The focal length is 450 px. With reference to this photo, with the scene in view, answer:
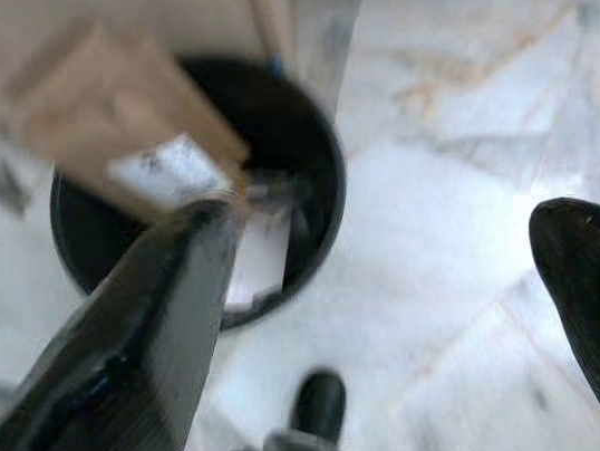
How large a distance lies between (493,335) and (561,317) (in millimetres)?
602

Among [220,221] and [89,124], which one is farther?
[89,124]

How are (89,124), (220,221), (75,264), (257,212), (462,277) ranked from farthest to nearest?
1. (462,277)
2. (257,212)
3. (75,264)
4. (89,124)
5. (220,221)

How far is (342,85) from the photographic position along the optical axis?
746 millimetres

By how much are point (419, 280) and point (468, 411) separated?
18.6cm

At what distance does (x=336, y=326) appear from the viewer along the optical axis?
657 millimetres

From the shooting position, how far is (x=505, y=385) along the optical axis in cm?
62.0

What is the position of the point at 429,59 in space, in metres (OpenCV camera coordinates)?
(0.217, -0.278, 0.739)

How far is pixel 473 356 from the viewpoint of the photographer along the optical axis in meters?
0.632

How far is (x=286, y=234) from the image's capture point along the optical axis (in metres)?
0.537

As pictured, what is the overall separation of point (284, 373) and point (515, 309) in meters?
0.340

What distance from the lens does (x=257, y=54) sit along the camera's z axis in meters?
0.592

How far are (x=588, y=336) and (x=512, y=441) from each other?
2.088 ft

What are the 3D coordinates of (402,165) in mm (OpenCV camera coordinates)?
(159, -94, 699)

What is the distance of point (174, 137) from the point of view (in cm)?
42.6

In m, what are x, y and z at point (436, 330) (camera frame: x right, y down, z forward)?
(0.194, 0.149, 0.643)

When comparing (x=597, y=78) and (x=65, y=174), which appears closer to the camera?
(x=65, y=174)

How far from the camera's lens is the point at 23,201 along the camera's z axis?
77.2 centimetres

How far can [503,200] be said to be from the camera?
2.203 ft

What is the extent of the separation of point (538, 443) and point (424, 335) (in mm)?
200

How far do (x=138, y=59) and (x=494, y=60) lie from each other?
1.855 ft

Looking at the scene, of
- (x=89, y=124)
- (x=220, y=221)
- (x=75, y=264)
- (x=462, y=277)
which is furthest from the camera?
(x=462, y=277)

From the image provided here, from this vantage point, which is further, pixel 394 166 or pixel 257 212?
pixel 394 166
